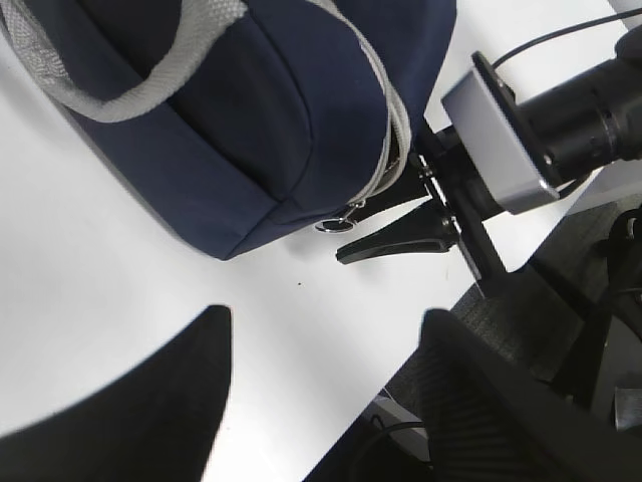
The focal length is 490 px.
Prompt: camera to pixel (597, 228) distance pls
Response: 1369 mm.

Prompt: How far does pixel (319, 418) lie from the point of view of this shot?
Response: 336 mm.

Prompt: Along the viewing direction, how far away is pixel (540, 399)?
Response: 79 mm.

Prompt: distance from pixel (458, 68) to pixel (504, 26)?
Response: 83 mm.

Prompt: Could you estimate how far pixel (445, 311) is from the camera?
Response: 116 mm.

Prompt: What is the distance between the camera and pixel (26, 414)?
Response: 279 mm.

